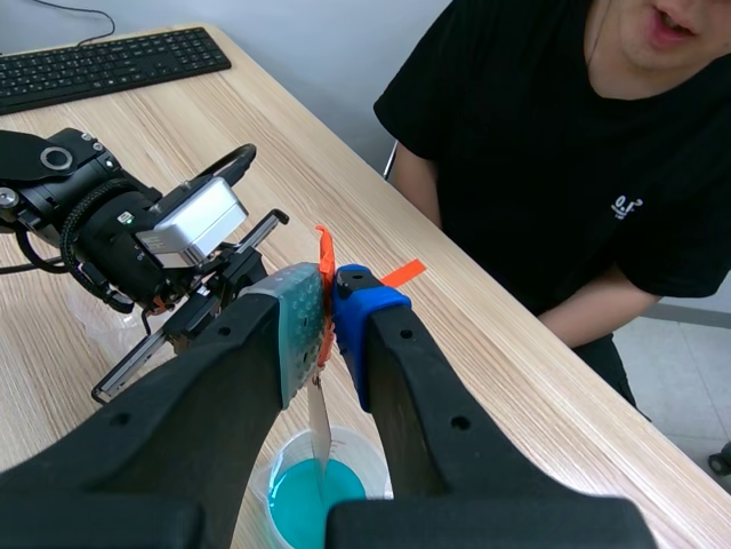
Compared to the blue liquid near 307,498, how much farther from the lens is the surface at 701,249 in metres? -> 0.189
For the surface at 72,329 and the surface at 464,55, whose distance to the camera is larger? -> surface at 464,55
whats closer to the camera the surface at 643,18 or the surface at 249,191 -> surface at 643,18
Depth estimate for the surface at 569,416, please. Measure in metres. -> 0.476
